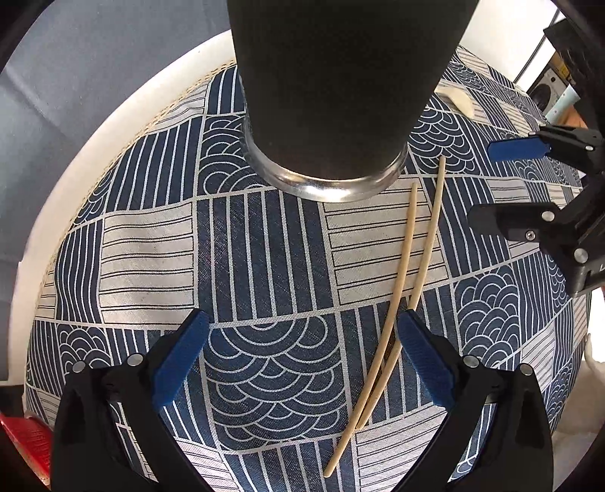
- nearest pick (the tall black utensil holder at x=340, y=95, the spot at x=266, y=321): the tall black utensil holder at x=340, y=95
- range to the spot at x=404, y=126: 9.3 cm
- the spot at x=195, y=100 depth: 15.3 cm
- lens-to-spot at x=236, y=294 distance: 11.7 cm
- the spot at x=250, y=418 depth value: 9.8 cm
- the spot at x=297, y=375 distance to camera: 10.7 cm
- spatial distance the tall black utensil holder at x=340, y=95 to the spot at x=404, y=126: 4.2 cm
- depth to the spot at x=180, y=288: 11.6 cm
